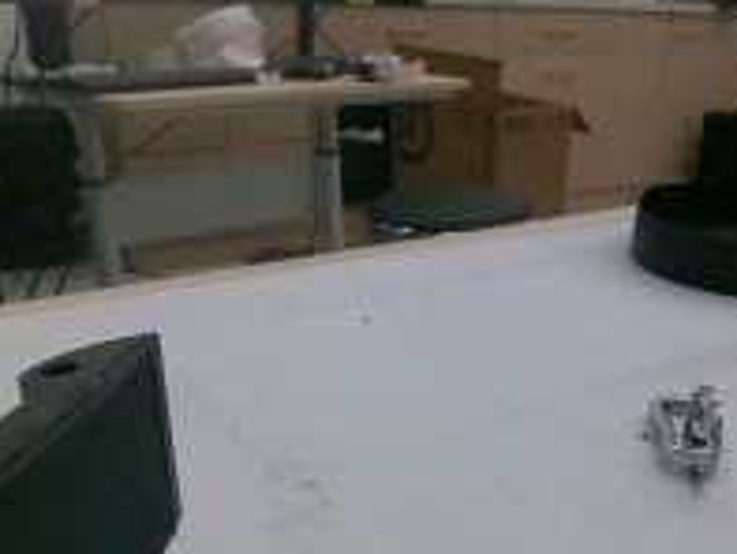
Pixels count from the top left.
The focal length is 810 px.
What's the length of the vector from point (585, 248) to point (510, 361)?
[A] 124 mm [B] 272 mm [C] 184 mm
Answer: [C] 184 mm
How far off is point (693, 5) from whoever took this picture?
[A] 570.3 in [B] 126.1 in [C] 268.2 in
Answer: [B] 126.1 in
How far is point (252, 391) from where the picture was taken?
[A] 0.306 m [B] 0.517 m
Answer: [A] 0.306 m
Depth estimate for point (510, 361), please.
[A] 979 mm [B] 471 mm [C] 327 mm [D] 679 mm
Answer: [C] 327 mm
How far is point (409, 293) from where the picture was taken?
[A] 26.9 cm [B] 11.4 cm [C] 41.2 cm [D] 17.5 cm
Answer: [C] 41.2 cm
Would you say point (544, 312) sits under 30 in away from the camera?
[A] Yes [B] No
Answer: [A] Yes
